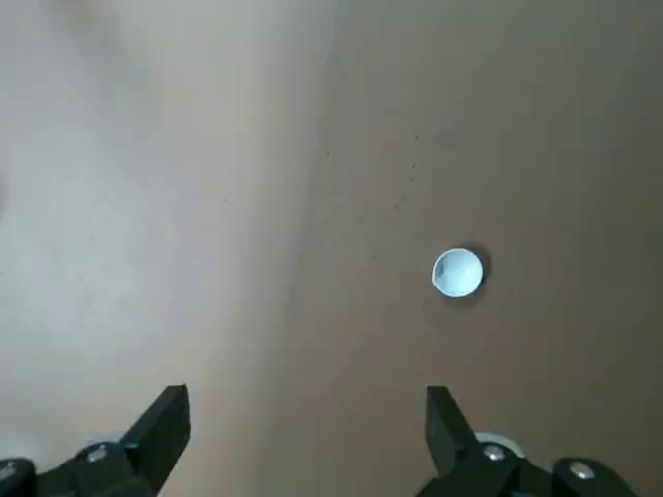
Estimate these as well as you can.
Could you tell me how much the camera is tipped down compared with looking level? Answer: ~82 deg
